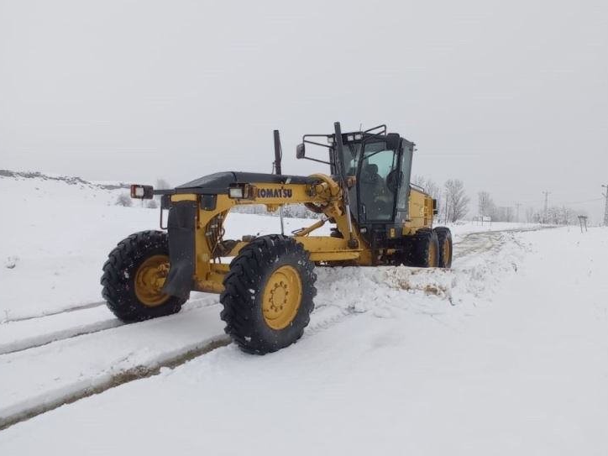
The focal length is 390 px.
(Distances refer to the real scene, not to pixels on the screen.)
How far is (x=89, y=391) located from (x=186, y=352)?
2.78 ft

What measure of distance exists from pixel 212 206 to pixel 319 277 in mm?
2419

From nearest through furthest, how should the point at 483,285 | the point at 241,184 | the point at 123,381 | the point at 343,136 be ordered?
the point at 123,381 < the point at 241,184 < the point at 483,285 < the point at 343,136

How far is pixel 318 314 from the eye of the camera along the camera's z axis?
14.9 feet

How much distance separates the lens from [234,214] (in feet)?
63.6

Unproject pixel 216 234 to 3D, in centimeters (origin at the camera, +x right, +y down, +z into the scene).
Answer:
(-93, 7, 419)

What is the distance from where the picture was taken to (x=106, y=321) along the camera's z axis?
4.18 m

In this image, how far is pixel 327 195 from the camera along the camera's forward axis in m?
5.33

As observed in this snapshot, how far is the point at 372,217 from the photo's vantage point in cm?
644

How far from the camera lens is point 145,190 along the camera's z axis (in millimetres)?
4266

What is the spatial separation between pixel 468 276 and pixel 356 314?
178cm

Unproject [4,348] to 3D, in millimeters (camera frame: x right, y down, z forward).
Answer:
(-2602, 1050, 3488)

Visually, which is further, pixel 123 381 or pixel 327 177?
pixel 327 177

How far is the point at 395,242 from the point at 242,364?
184 inches

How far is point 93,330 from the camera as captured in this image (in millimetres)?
3984

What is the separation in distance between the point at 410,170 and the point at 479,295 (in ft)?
9.03

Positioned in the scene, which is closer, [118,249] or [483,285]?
[118,249]

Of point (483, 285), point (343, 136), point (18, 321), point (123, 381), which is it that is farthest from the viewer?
point (343, 136)

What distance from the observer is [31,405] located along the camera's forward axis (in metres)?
2.58

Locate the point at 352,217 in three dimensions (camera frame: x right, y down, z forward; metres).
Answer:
(0.77, -0.18, 6.23)

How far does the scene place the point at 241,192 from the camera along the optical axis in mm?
3545

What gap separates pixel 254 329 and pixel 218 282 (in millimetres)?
840

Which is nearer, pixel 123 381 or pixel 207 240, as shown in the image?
pixel 123 381
